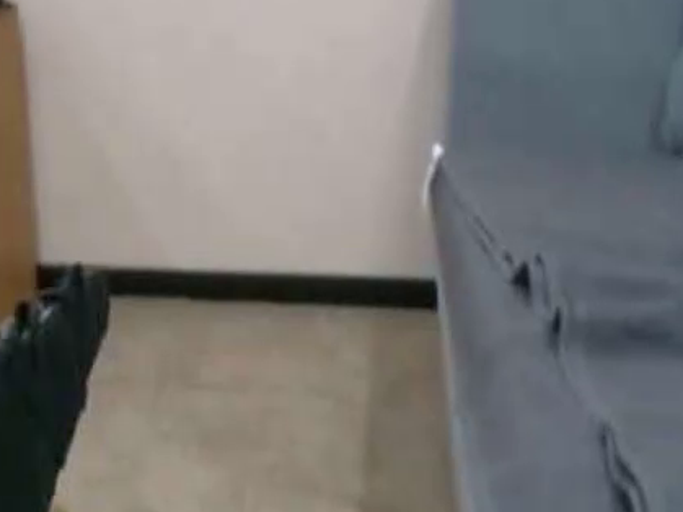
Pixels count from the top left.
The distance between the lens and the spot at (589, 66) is 1.38 meters.
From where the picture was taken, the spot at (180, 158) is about 1.63 meters away.
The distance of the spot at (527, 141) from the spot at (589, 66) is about 0.14 meters.
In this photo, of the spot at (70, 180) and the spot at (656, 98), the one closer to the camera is the spot at (656, 98).
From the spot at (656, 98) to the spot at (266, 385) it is 0.76 meters.
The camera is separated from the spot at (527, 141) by 1.41 meters.
